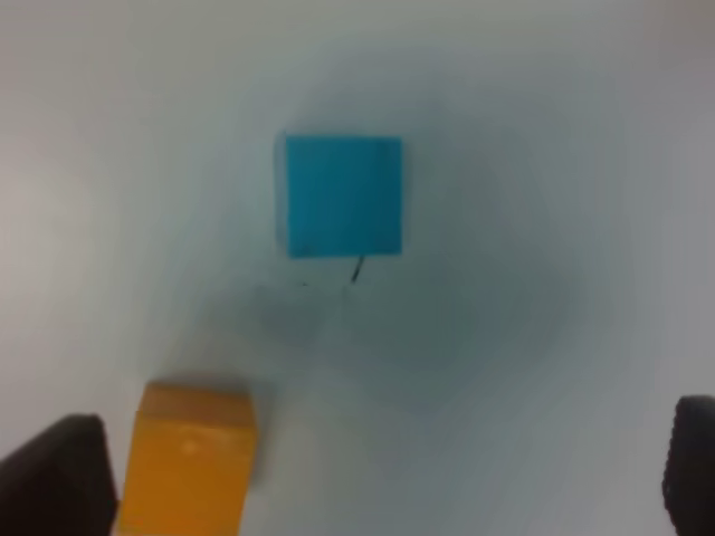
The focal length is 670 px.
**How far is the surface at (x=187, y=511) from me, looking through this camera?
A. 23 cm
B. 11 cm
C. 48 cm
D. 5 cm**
A. 23 cm

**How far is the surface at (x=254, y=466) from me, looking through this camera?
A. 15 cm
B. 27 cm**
B. 27 cm

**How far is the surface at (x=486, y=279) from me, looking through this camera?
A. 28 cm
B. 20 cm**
A. 28 cm

